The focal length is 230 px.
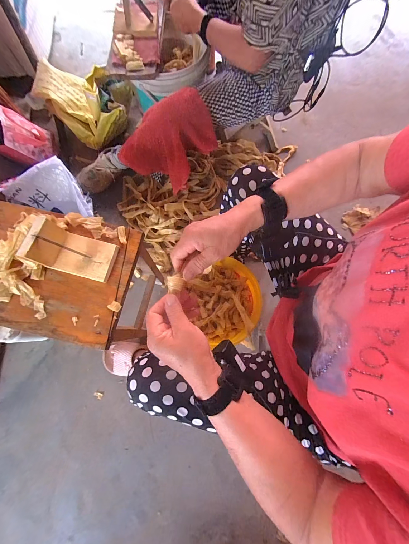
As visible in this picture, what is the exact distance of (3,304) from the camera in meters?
0.429

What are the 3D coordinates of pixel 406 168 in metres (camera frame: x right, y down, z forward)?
(0.218, -0.112, 0.249)

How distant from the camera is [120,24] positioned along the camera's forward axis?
0.754 meters

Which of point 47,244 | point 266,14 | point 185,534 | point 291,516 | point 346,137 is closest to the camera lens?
point 291,516

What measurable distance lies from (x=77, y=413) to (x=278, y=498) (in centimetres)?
76.4

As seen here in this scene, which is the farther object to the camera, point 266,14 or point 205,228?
point 266,14

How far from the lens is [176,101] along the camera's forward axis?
0.636 m

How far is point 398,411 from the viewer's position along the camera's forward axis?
0.532ft

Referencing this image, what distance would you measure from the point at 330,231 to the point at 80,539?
1.115m

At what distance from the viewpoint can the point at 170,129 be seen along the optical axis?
0.682m

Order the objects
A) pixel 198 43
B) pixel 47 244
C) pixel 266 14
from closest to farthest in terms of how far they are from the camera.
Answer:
pixel 47 244
pixel 266 14
pixel 198 43

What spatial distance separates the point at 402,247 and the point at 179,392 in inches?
13.15

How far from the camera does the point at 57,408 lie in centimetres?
78.5

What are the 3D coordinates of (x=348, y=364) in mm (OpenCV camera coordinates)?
(127, 82, 204)

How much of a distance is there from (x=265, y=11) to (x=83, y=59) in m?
1.067

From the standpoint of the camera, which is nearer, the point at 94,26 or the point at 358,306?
the point at 358,306

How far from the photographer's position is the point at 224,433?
0.272 meters

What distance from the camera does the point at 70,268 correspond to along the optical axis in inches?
17.14

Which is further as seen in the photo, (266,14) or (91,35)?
(91,35)

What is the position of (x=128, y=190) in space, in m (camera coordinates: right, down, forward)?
(-0.318, -0.342, 0.969)

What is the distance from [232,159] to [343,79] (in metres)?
0.731

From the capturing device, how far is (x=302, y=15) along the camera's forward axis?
0.574m

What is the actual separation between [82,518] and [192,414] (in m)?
0.740
